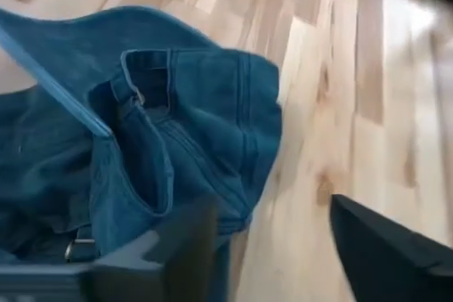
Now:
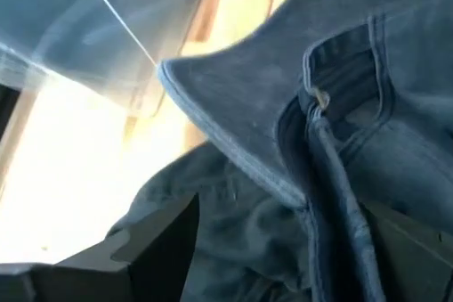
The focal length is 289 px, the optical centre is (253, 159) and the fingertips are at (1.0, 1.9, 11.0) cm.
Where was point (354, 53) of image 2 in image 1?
[154, 69]
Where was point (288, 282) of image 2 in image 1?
[56, 224]
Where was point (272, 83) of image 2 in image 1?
[87, 64]
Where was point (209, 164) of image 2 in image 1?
out of view
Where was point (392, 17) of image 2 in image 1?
[183, 53]
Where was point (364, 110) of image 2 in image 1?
[157, 107]
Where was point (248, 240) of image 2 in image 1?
[25, 184]
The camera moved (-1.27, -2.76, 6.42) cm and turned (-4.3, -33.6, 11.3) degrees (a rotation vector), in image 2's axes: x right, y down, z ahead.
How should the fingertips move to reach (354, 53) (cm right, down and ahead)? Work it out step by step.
In image 1: (154, 69)
Lens distortion: small
Without the rotation = (154, 69) rotated by (4.3, 33.6, -11.3) degrees = (309, 52)
Parallax in x = 309 - 354 = -45 px
Pixels from centre = 309 - 253 = 56 px
Depth = (focal length * move right - pixels from centre * move ahead) / parallax = (289 * (-1.27) - 56 * 6.42) / (-45) = (-367.03 - 359.52) / (-45) = -726.55 / (-45) = 16.1 cm
Right of the camera = (x - centre x) * depth / focal length = (354 - 253) * 16.1 / 289 = 5.6 cm
Down from the camera = (y - centre y) * depth / focal length = (53 - 159) * 16.1 / 289 = -5.9 cm
Offset = (right, down, depth) - fingertips = (5.6, -5.9, 16.1) - (1.0, 1.9, 11.0) = (4.6, -7.8, 5.1) cm
Between the fingers? no
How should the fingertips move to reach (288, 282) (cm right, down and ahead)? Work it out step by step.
In image 1: (56, 224)
Lens distortion: small
Without the rotation = (56, 224) rotated by (4.3, 33.6, -11.3) degrees = (261, 208)
Parallax in y = 208 - 282 = -74 px
Pixels from centre = 208 - 159 = 49 px
Depth = (focal length * move down - pixels from centre * move ahead) / parallax = (289 * (-2.76) - 49 * 6.42) / (-74) = (-797.64 - 314.58) / (-74) = -1112.22 / (-74) = 15.0 cm
Right of the camera = (x - centre x) * depth / focal length = (288 - 253) * 15.0 / 289 = 1.8 cm
Down from the camera = (y - centre y) * depth / focal length = (282 - 159) * 15.0 / 289 = 6.4 cm
Offset = (right, down, depth) - fingertips = (1.8, 6.4, 15.0) - (1.0, 1.9, 11.0) = (0.8, 4.5, 4.0) cm
Between the fingers? no
